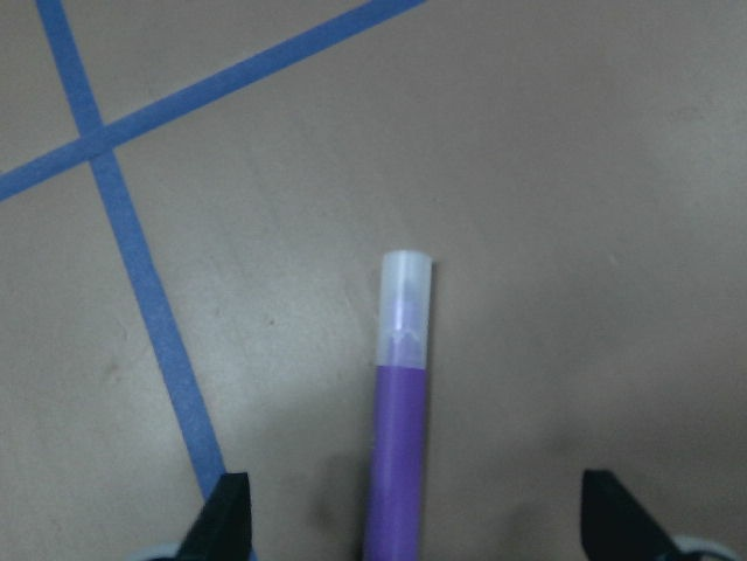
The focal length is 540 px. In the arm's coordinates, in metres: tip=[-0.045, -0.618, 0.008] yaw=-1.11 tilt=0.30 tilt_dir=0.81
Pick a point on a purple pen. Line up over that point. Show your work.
Purple pen: at (392, 525)
Where the gripper would land: (418, 476)
Offset right in the image ≈ -0.008 m
Offset up in the image ≈ -0.013 m
Image right, in the arm's axes = (cos(yaw), sin(yaw)) = (cos(-1.11), sin(-1.11)) = (0.445, -0.896)
Image up, in the arm's axes = (-sin(yaw), cos(yaw)) = (0.896, 0.445)
Move = offset right × image right + offset up × image up = -0.008 × (0.445, -0.896) + (-0.013) × (0.896, 0.445) = (-0.015, 0.001) m
Target = tip + move = (-0.045, -0.618) + (-0.015, 0.001) = (-0.060, -0.617) m
Distance to move = √((-0.015)² + 0.001²) = 0.015 m
Already lined up (within 0.02 m)? 0.015 < 0.02, so yes
